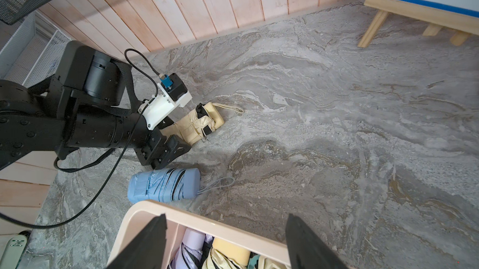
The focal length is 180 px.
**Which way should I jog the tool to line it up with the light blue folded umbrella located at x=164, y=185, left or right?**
Left.

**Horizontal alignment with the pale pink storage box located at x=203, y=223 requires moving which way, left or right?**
Left.

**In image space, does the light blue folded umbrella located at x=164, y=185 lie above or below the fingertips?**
Above.

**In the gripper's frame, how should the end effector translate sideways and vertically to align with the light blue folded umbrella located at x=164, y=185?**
0.13 m to the left, 0.17 m down.

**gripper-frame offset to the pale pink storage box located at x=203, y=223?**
0.03 m to the left, 0.09 m down, 0.06 m forward.

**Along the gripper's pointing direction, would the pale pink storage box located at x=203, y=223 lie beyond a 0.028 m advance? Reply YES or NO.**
YES.

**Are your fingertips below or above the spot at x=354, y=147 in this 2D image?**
Below.

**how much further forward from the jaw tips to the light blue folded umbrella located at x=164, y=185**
0.20 m.

